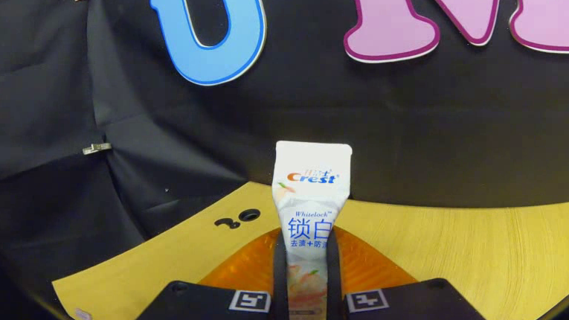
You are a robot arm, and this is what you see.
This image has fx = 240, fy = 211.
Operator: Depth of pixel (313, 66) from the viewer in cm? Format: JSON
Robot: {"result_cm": 31.9}
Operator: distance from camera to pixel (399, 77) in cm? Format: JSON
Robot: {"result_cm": 26.3}
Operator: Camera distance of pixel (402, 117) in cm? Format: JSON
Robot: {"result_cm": 30.5}
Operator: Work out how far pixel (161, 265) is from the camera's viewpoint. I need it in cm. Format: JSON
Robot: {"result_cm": 39.5}
